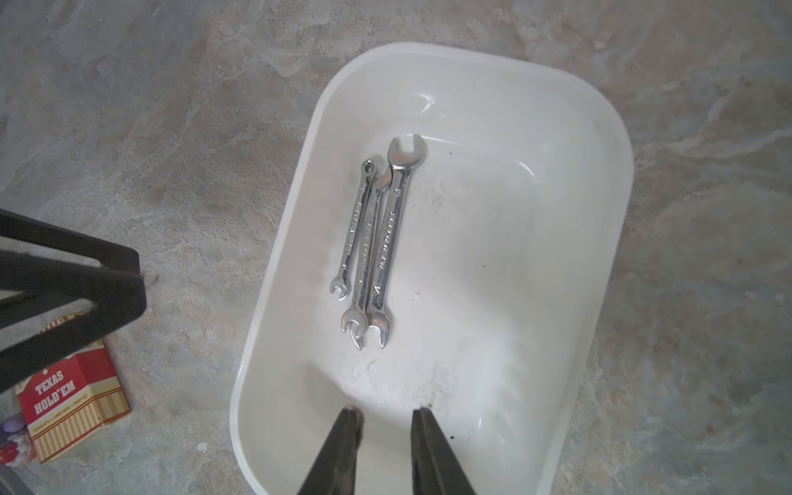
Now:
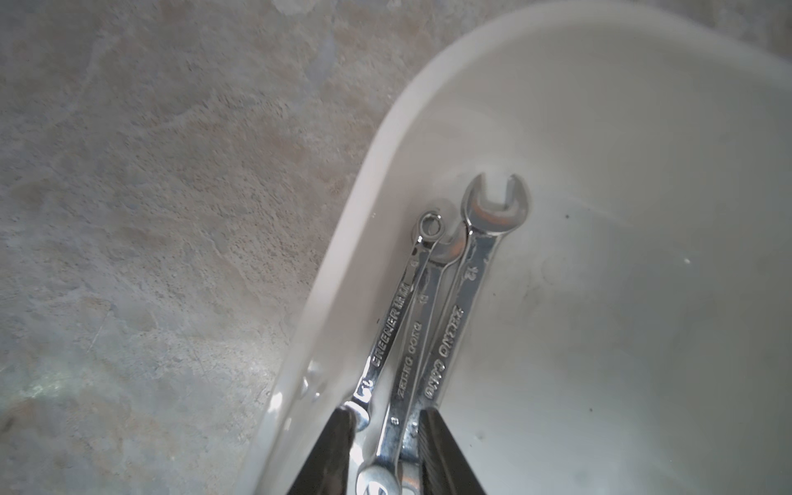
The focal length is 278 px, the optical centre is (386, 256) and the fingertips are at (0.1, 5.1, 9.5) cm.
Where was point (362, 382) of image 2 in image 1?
[341, 266]
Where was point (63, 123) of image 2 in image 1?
[173, 154]
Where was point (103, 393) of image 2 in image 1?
[195, 302]
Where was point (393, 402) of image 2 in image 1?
[361, 275]
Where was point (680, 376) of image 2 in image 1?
[536, 237]
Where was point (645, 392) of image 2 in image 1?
[516, 250]
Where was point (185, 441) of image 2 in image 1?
[242, 325]
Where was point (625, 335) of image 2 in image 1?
[497, 217]
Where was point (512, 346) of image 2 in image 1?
[430, 233]
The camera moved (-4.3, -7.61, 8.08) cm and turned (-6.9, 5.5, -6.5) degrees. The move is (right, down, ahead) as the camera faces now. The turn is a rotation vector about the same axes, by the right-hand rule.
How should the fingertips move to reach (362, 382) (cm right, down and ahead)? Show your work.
Same point in image 1: (341, 266)
Lens distortion: small
With the camera's turn undone = (341, 266) rotated by (6.9, -5.5, 6.5) degrees = (314, 226)
Shift in y = 226 - 382 = -156 px
Pixels from centre = 226 - 256 = -30 px
Depth = (focal length * move down - pixels from centre * move ahead) / shift = (278 * (-7.61) - (-30) * 8.08) / (-156) = (-2115.58 - (-242.4)) / (-156) = -1873.18 / (-156) = 12.0 cm
Right of the camera: about -1.1 cm
Down from the camera: about 5.1 cm
From the fingertips = (right, down, depth) - fingertips = (-1.1, 5.1, 12.0) - (0.1, 5.1, 9.5) = (-1.2, 0.0, 2.5) cm
Would closing now pinch that exact spot? no
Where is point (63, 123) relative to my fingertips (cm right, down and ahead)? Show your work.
Same point in image 1: (173, 154)
Lens distortion: small
With the camera's turn undone = (173, 154) rotated by (6.9, -5.5, 6.5) degrees = (129, 74)
Shift in x = 129 - 63 = 66 px
Pixels from centre = 129 - 386 = -257 px
Depth = (focal length * move right - pixels from centre * move ahead) / shift = (278 * (-4.3) - (-257) * 8.08) / 66 = (-1195.4 - (-2076.56)) / 66 = 881.16 / 66 = 13.4 cm
Right of the camera: about -15.6 cm
Down from the camera: about -6.0 cm
From the fingertips = (right, down, depth) - fingertips = (-15.6, -6.0, 13.4) - (0.1, 5.1, 9.5) = (-15.7, -11.1, 3.9) cm
Would closing now pinch that exact spot? no
